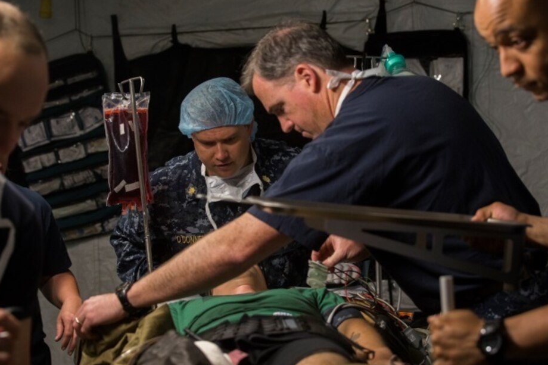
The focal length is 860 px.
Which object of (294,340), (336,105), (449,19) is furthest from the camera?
(449,19)

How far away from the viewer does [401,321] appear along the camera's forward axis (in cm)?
254

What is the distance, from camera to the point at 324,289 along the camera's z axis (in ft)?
8.18

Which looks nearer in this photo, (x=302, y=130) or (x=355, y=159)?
(x=355, y=159)

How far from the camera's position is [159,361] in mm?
1685

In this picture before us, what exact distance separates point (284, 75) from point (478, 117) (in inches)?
20.3

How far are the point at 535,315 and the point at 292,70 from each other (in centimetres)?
102

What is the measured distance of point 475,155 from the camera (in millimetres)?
2010

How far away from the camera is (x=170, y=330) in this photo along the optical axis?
2.10 m

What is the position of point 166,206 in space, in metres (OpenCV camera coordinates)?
(-0.39, 0.09, 3.09)

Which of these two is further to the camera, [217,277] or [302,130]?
[302,130]

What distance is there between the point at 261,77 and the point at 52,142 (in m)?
2.12

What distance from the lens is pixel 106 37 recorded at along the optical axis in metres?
4.15

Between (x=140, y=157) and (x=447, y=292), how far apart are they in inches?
59.6

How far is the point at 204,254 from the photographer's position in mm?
1987

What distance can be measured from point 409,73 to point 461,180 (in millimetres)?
444

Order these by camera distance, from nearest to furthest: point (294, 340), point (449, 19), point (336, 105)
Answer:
point (294, 340), point (336, 105), point (449, 19)

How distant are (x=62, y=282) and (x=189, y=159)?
0.80 meters

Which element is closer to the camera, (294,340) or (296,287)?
(294,340)

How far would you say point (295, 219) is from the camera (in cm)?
194

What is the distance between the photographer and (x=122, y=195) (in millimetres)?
2891

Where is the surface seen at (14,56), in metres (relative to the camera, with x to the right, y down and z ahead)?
(-0.39, -0.19, 1.31)

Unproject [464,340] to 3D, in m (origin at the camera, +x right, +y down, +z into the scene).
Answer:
(0.33, 0.28, 1.51)
